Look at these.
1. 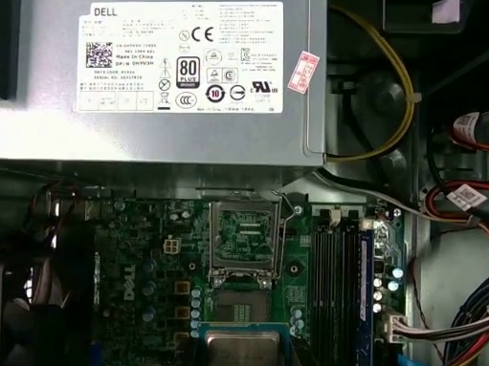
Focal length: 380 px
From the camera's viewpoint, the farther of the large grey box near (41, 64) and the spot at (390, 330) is the spot at (390, 330).
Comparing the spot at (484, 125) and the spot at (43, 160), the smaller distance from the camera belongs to the spot at (43, 160).
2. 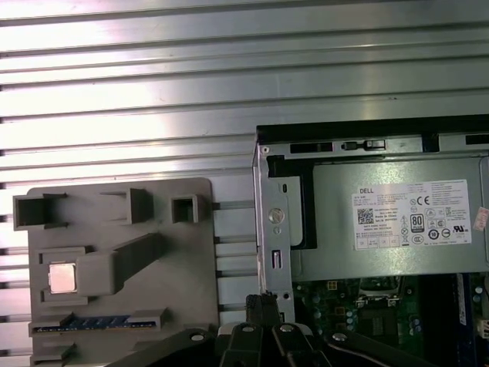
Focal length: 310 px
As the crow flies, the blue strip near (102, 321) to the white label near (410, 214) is 331 mm.
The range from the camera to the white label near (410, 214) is 200 mm.
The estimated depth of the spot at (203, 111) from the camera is 367 mm.
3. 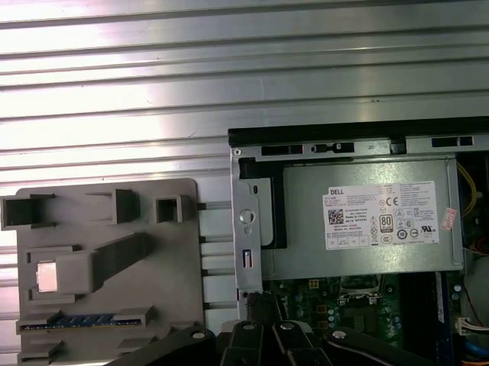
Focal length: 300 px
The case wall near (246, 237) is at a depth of 192 mm.
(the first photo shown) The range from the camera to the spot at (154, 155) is 141 mm.
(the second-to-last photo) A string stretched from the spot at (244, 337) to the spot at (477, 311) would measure 355 mm.
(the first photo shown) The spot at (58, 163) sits 148 mm from the camera.
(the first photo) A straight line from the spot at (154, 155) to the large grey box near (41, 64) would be 56 mm long.
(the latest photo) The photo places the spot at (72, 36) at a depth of 374 mm.
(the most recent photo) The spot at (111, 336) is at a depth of 354 mm.
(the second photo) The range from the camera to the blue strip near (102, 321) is 337 mm.
